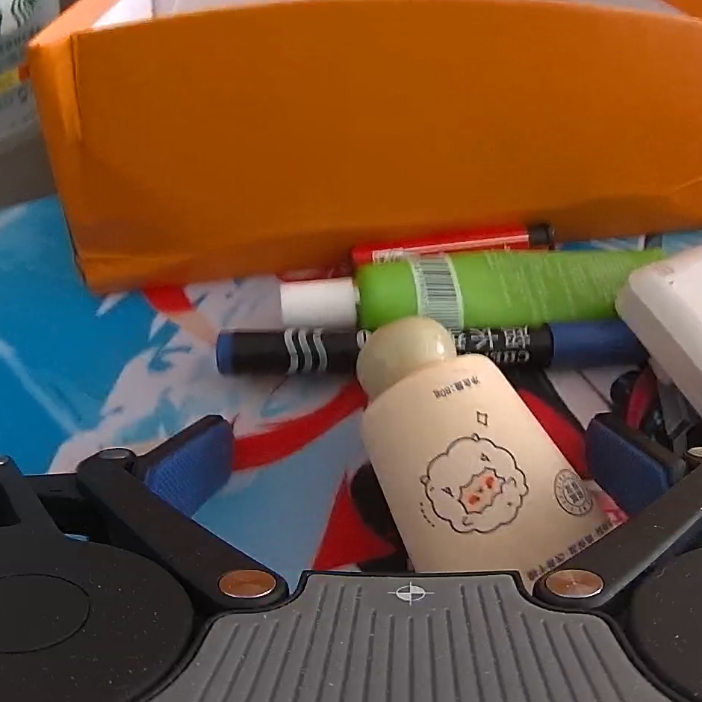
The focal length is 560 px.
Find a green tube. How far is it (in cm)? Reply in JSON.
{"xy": [467, 287], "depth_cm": 18.3}
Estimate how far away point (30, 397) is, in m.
0.16
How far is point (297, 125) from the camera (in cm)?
16.7
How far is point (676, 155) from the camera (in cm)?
21.0
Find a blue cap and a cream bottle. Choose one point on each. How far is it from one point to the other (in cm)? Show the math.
Blue cap: at (604, 341), depth ≈ 17.8 cm
Cream bottle: at (479, 489), depth ≈ 11.6 cm
Gap across the image ≈ 5.6 cm
Depth gap = 17.8 − 11.6 = 6.2 cm
Total distance = √(gap across the image² + depth gap²) = √(5.6² + 6.2²) = 8.4 cm
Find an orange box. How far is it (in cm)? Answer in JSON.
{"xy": [272, 101], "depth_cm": 16.0}
